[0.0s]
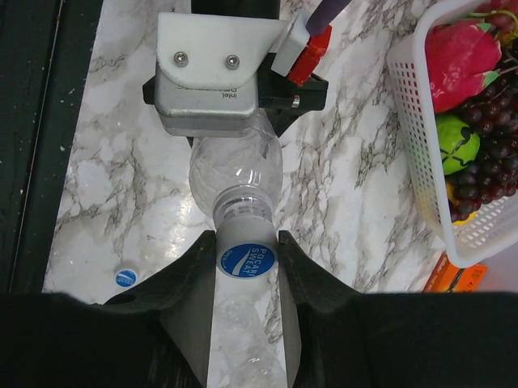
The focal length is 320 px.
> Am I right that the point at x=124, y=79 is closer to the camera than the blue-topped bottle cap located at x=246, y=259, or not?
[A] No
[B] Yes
A
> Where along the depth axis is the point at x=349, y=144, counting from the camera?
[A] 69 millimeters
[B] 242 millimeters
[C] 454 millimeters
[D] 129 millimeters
C
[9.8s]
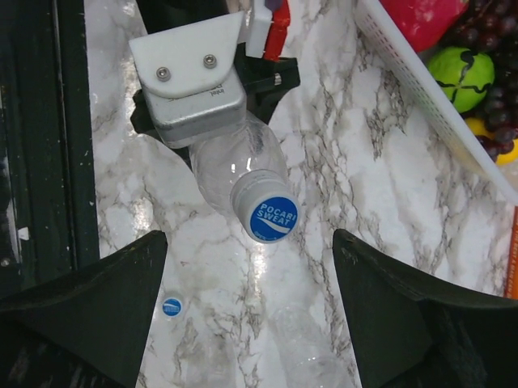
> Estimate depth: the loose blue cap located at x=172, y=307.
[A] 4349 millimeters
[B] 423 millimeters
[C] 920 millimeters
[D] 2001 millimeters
B
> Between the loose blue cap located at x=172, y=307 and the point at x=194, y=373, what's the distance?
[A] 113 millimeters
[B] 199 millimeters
A
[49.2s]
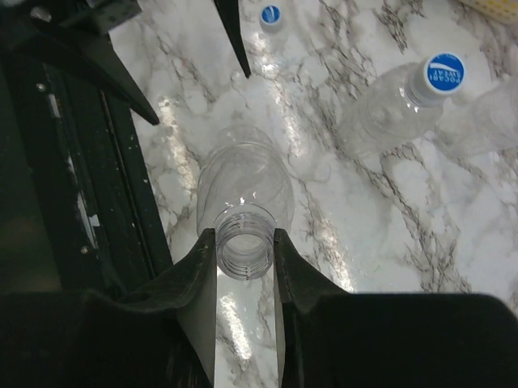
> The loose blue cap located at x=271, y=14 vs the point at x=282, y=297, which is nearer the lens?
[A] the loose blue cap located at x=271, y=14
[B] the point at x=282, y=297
B
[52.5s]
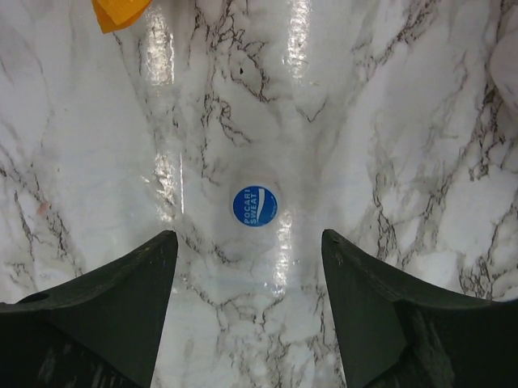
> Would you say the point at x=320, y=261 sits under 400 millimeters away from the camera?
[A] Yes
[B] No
A
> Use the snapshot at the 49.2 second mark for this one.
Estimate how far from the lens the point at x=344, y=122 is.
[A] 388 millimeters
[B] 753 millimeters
A
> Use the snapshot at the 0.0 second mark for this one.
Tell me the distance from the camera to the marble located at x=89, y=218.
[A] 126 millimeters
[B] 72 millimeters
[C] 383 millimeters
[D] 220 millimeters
C
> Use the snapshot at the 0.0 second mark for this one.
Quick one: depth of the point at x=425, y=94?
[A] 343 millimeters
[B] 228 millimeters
A
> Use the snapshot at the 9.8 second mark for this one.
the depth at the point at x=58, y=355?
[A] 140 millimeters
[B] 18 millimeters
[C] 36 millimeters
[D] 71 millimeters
D
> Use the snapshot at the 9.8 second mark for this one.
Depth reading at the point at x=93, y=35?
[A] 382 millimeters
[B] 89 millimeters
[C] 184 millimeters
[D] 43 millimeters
A
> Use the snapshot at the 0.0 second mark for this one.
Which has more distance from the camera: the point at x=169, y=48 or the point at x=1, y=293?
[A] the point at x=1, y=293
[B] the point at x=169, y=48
A
